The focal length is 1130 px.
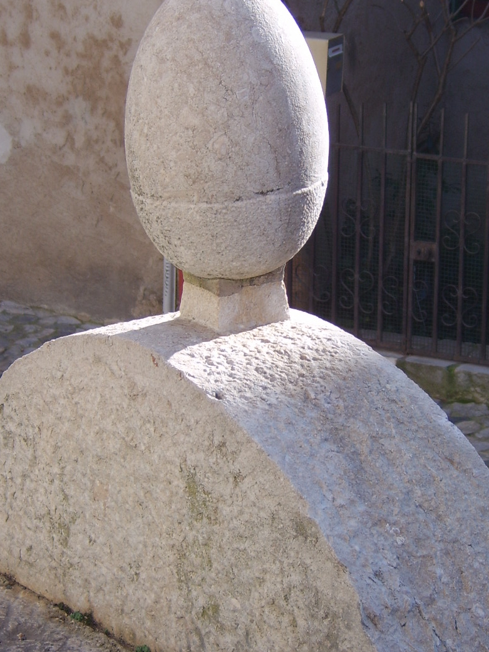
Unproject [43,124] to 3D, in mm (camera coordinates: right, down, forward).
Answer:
(-1179, -1183, 6601)

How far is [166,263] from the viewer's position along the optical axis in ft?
20.3

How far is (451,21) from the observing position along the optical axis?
24.4ft

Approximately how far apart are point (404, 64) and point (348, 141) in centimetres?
106

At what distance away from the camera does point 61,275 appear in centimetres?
676

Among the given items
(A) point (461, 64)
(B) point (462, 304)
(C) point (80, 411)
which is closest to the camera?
(C) point (80, 411)

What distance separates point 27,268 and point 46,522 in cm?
418

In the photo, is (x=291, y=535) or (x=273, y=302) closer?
(x=291, y=535)

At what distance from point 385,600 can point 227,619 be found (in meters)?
0.40

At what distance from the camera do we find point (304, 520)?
220 cm

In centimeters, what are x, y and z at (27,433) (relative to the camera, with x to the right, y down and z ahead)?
(-54, 27, 284)

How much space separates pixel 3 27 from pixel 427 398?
4.79m

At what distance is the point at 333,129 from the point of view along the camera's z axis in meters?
6.20

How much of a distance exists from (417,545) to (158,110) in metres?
1.06

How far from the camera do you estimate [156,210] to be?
2.52 metres

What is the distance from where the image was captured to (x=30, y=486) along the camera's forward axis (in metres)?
2.86

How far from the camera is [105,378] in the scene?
2.59m

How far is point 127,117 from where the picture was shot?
8.39ft

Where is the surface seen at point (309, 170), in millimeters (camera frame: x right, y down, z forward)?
(145, -347, 2506)

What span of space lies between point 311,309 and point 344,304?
0.61 ft

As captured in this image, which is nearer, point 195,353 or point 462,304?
point 195,353

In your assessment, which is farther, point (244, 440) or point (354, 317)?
point (354, 317)

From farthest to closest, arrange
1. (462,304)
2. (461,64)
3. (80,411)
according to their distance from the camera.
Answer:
1. (461,64)
2. (462,304)
3. (80,411)
